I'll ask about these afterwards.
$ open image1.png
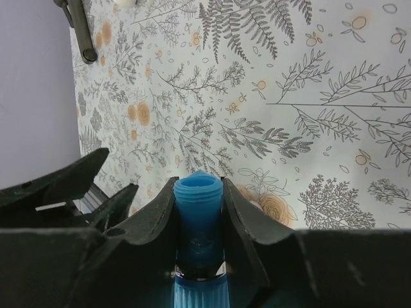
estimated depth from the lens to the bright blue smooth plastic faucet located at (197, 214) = 10.9 cm.
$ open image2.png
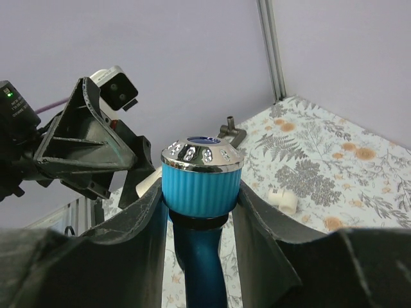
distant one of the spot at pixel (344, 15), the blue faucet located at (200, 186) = The spot at pixel (344, 15).
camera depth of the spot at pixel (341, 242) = 3.6 cm.
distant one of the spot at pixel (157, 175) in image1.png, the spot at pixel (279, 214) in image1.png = The spot at pixel (157, 175) in image1.png.
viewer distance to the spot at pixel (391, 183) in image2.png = 49.3 cm.
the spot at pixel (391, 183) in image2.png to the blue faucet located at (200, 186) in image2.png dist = 54.0 cm.
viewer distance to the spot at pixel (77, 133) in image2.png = 23.2 cm.
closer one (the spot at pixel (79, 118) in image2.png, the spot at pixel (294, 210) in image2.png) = The spot at pixel (79, 118) in image2.png.
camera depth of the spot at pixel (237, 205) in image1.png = 10.0 cm.
